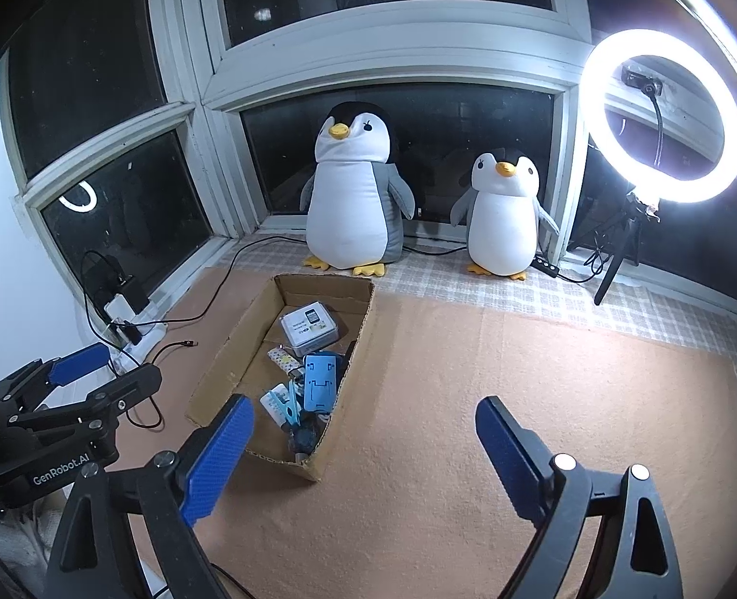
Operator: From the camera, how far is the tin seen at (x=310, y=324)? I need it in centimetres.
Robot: 40.7 centimetres
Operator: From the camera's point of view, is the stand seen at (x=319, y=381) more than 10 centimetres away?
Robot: yes
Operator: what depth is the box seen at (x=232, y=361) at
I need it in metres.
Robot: 0.365 metres
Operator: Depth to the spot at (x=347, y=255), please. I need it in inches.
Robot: 20.2 inches
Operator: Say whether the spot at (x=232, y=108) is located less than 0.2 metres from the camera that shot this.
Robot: no
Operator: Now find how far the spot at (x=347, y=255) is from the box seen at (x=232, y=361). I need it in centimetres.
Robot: 26.2 centimetres
